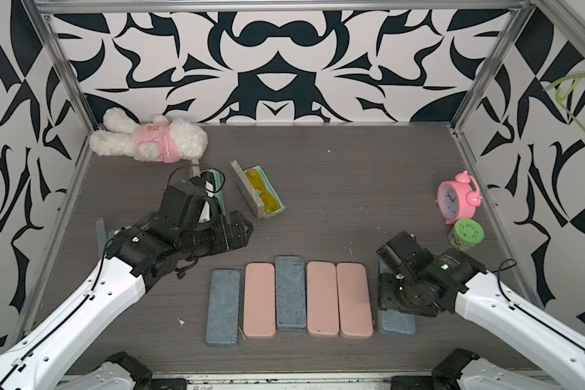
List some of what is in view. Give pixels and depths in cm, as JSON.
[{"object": "pink case with red glasses", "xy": [258, 278], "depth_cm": 87.7}, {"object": "mint case with white sunglasses", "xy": [290, 271], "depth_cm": 88.8}, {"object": "white plush toy pink outfit", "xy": [172, 140], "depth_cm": 107.1}]
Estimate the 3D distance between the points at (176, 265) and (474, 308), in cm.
42.0
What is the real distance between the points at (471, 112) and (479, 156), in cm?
14.0
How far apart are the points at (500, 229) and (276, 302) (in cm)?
66.4
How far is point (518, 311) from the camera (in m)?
0.50
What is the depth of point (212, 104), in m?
1.21
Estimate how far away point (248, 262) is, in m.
0.92
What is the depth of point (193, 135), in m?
1.07
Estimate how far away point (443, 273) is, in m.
0.56
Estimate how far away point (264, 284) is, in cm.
87.1
